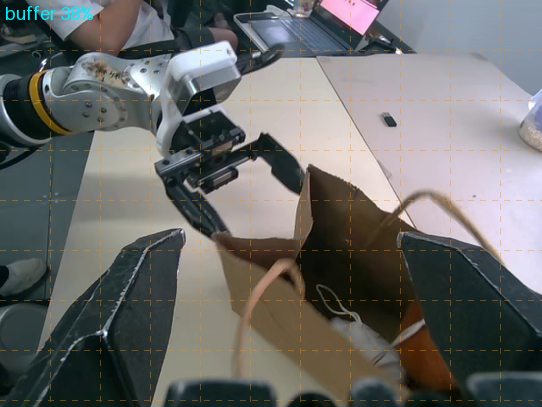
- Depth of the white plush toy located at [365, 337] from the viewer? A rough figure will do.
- approximately 26 cm
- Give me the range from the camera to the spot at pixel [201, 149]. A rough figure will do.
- approximately 23 cm
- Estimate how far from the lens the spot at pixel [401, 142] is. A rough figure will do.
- approximately 49 cm
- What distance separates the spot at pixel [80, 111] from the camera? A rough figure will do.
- approximately 28 cm
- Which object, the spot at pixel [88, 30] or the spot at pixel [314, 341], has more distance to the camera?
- the spot at pixel [88, 30]
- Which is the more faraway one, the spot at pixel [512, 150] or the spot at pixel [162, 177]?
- the spot at pixel [512, 150]
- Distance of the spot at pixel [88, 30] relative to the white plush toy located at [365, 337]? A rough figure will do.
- approximately 85 cm
